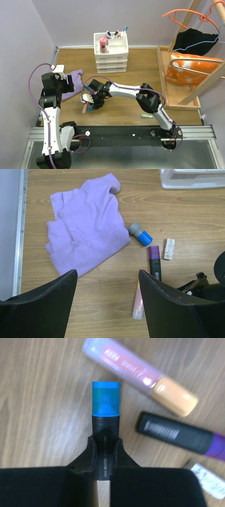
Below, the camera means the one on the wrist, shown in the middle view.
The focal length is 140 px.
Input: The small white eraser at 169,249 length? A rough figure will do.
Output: Around 0.06 m long.
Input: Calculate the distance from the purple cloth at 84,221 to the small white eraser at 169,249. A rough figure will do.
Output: Close to 0.22 m.
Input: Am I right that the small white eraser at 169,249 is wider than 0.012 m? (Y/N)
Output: Y
